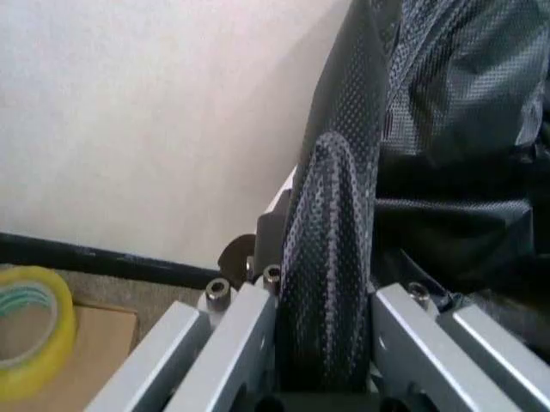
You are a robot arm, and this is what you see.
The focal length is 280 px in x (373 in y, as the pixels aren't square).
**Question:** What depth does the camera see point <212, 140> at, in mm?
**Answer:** 375 millimetres

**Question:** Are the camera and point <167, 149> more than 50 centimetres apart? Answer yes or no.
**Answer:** No

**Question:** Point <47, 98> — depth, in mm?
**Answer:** 328 millimetres

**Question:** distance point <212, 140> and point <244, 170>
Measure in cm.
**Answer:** 5.8 centimetres

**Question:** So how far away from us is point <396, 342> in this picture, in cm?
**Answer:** 7.7 centimetres

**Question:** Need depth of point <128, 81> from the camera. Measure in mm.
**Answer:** 323 millimetres

